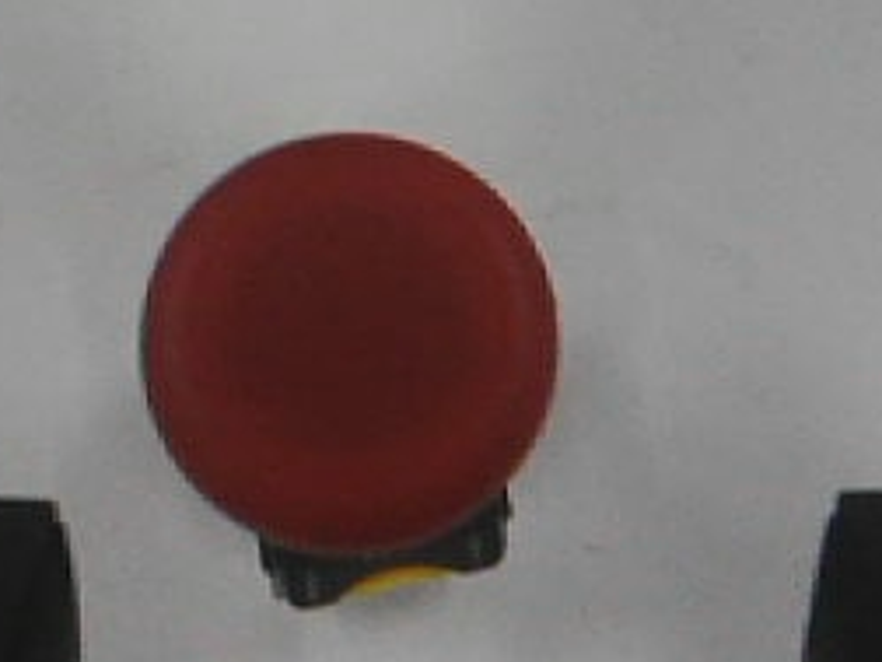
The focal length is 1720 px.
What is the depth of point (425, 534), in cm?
15.7
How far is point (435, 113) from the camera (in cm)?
24.0
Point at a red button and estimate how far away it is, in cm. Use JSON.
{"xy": [348, 327], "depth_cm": 16.2}
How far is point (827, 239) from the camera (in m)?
0.240
